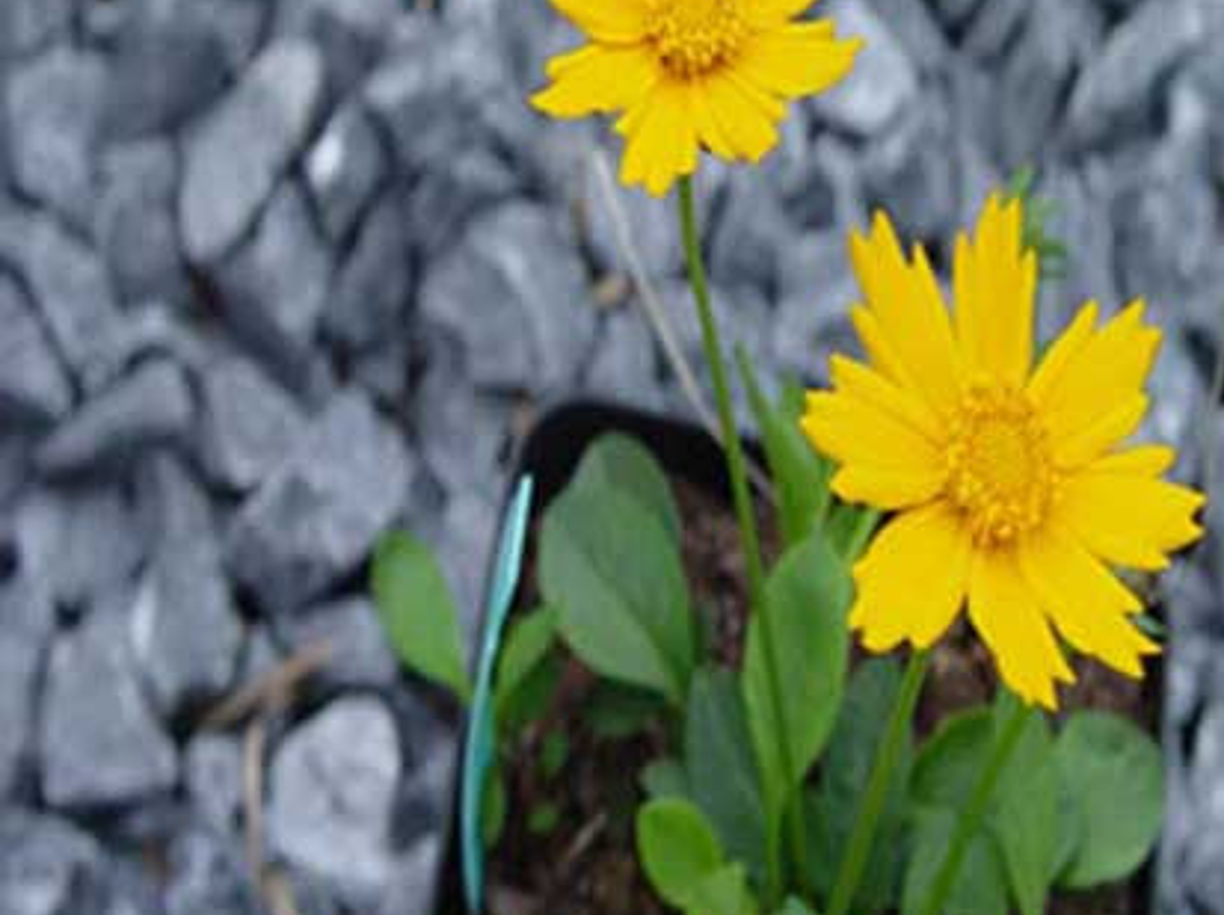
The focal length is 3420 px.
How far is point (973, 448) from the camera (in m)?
0.34
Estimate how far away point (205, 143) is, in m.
0.54
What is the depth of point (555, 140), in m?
0.55
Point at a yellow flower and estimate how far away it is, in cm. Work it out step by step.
Pixel: (1000, 457)
Opposite edges: (881, 214), (1053, 706)
Apparent size = sqrt((1053 - 881)^2 + (706 - 214)^2) = 521 px
Real size ≈ 5.2 cm
Depth = focal length * real size / apparent size = 3420 * 5.2 / 521 = 34.1 cm
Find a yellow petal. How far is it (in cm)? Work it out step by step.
Pixel: (908, 315)
Opposite edges: (875, 214), (949, 413)
Apparent size = sqrt((949 - 875)^2 + (413 - 214)^2) = 212 px
Real size ≈ 2.1 cm
Depth = focal length * real size / apparent size = 3420 * 2.1 / 212 = 33.9 cm
